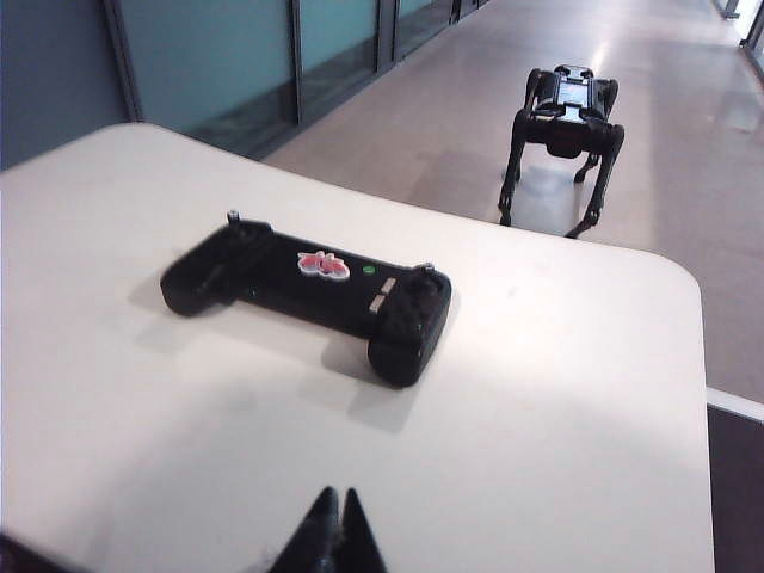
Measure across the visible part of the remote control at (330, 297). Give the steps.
Actual size: about 21.5 cm
Endpoints: (189, 251), (440, 334)
Size in the image = sqrt((440 - 189)^2 + (334 - 251)^2) = 264 px
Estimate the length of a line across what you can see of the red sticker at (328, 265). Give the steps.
Actual size: about 4.4 cm
Endpoints: (299, 260), (349, 269)
Size in the image = sqrt((349 - 299)^2 + (269 - 260)^2) = 51 px
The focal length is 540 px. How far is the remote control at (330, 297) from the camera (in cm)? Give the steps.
Distance from the camera = focal length * actual size / size in the image = 540 * 21.5 / 264 = 44.0 cm
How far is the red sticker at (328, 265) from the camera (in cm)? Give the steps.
Distance from the camera = focal length * actual size / size in the image = 540 * 4.4 / 51 = 46.6 cm
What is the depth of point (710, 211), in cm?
212.6
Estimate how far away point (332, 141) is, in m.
2.46
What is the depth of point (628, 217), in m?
2.05
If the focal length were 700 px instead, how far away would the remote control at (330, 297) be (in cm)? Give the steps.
Distance from the camera = focal length * actual size / size in the image = 700 * 21.5 / 264 = 57.0 cm
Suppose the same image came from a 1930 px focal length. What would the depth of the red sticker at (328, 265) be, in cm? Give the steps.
Distance from the camera = focal length * actual size / size in the image = 1930 * 4.4 / 51 = 166.5 cm
